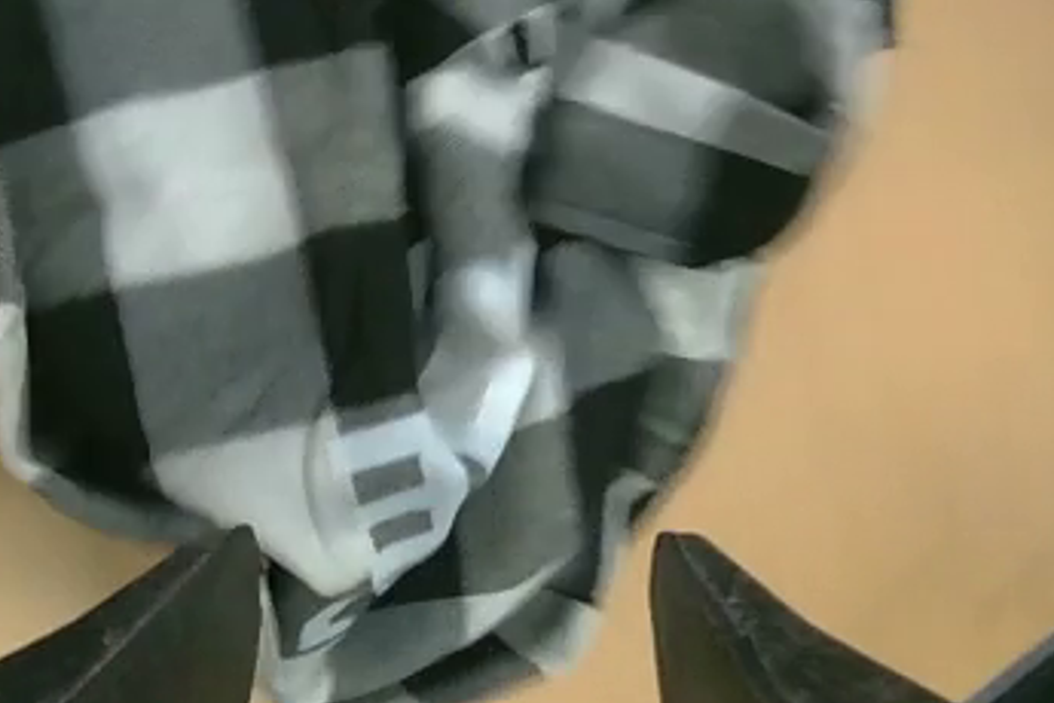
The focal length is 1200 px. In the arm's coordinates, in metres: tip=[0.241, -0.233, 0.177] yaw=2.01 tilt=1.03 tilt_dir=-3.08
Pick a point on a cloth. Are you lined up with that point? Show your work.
Cloth: at (340, 175)
Spot straight below the gripper: (124, 511)
Gap right in the image ≈ 0.021 m
Gap up in the image ≈ 0.068 m
Image right, in the arm's axes = (cos(yaw), sin(yaw)) = (cos(2.01), sin(2.01)) = (-0.425, 0.905)
Image up, in the arm's axes = (-sin(yaw), cos(yaw)) = (-0.905, -0.425)
Move = gap right × image right + gap up × image up = 0.021 × (-0.425, 0.905) + 0.068 × (-0.905, -0.425) = (-0.070, -0.010) m
Target = tip + move = (0.241, -0.233) + (-0.070, -0.010) = (0.171, -0.243) m
Length of the move = √((-0.070)² + (-0.010)²) = 0.071 m
Lined up (within 0.02 m)? 0.071 ≥ 0.02, so no
